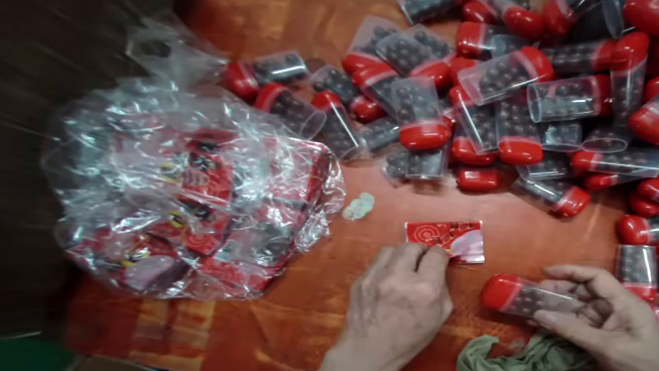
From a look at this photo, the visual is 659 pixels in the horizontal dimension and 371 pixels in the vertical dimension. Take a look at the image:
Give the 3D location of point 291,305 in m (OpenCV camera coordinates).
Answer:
(-0.039, 0.142, 0.310)

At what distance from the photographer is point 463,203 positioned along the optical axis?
286 millimetres

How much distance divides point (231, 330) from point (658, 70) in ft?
1.49

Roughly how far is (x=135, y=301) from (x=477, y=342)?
31.4cm

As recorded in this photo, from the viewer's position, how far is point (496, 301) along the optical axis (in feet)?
0.64

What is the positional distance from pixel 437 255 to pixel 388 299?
0.193 feet

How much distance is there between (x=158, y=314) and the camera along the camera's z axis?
0.35 metres

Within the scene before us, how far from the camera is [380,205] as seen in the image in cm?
31.2

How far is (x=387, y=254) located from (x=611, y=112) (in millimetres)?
222

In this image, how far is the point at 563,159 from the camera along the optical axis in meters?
0.25

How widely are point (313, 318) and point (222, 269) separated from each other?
0.09 m

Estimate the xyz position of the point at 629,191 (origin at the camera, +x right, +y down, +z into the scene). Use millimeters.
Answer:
(256, -7, 229)

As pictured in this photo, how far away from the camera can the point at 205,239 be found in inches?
12.86

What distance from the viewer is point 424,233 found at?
0.28 meters

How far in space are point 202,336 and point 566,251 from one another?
1.146 feet

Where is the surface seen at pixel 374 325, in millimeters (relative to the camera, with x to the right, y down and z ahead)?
(22, 120, 205)

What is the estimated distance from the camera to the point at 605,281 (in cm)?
16.4

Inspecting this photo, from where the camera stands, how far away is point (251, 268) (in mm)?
318
